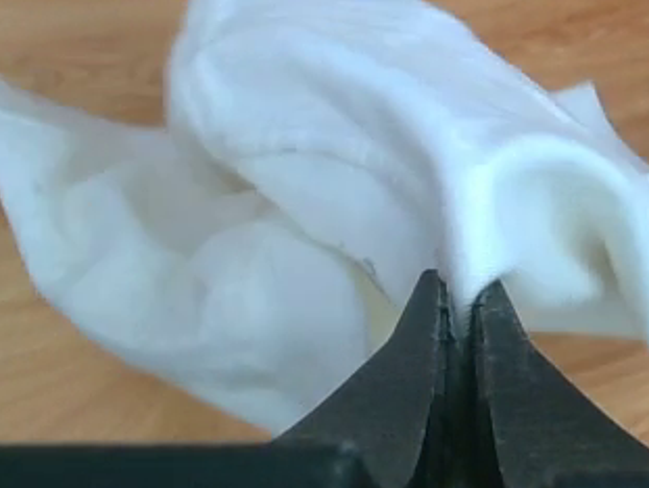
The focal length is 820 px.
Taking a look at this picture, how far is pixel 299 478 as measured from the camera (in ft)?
0.112

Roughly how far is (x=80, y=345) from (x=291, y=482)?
0.442 metres

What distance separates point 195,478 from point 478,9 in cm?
58.6

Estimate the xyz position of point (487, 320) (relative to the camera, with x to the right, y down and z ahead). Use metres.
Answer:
(0.023, 0.011, 0.116)

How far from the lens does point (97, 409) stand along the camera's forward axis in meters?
0.450

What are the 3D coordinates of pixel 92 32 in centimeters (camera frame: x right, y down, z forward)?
(-13.5, -12.6, 50.1)

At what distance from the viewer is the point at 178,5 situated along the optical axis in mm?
519

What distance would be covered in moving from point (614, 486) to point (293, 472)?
0.043ft

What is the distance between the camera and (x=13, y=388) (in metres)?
0.444

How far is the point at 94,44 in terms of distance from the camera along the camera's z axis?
1.640ft

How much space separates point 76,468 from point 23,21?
50.3 cm

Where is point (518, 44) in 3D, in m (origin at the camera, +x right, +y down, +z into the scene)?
(0.143, -0.148, 0.582)

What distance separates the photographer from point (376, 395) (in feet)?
0.299

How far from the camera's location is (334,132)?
181 millimetres

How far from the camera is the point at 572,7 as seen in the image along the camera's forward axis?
60.5 centimetres

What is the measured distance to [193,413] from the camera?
1.511 ft
